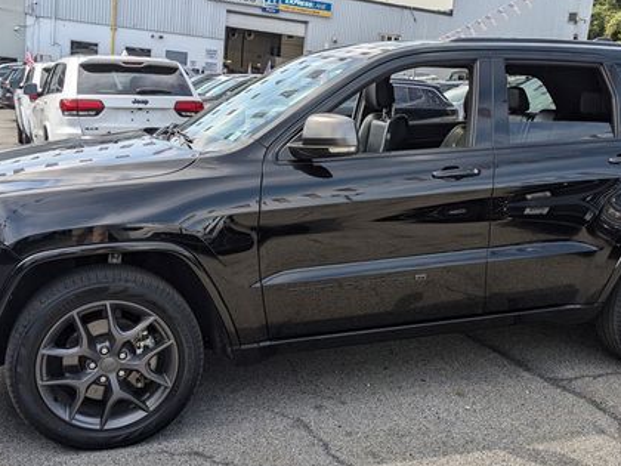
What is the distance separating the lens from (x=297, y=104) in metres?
3.79

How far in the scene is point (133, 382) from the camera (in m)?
3.51

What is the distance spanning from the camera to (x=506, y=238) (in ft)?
13.0

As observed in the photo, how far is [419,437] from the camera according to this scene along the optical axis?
11.9ft

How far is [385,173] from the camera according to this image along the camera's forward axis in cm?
374

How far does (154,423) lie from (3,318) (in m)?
0.78

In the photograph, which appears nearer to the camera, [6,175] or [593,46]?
[6,175]

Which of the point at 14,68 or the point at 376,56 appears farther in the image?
the point at 14,68

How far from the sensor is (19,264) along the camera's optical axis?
3.24 meters

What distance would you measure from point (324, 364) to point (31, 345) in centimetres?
172

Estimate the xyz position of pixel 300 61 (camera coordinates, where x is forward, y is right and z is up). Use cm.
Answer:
(463, -5, 100)

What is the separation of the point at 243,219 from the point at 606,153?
80.3 inches

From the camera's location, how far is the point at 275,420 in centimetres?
375

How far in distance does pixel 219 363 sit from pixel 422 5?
136 ft

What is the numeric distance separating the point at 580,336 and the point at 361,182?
7.30 ft

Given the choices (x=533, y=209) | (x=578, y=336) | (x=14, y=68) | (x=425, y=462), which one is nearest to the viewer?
(x=425, y=462)

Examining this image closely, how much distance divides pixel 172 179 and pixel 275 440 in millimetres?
1259

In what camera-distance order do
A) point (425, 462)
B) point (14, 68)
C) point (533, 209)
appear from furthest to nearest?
point (14, 68), point (533, 209), point (425, 462)

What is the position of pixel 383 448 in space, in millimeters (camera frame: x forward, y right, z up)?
(3503, 329, -971)

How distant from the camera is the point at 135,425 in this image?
3460 millimetres

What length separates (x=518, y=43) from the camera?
4.21 metres

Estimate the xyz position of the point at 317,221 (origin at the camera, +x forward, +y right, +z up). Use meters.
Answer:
(3.59, 0.03, 0.05)

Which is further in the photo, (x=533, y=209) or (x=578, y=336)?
(x=578, y=336)
